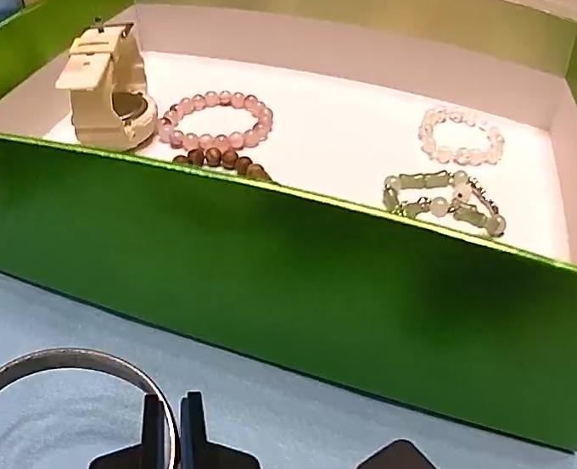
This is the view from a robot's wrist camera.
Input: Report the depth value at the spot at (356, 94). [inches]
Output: 12 inches
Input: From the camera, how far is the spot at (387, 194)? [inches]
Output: 9 inches
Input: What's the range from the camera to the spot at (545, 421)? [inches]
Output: 6 inches
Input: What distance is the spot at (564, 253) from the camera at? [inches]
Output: 8 inches
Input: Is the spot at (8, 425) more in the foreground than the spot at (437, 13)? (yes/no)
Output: yes
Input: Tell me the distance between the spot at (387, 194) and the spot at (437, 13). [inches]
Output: 5 inches
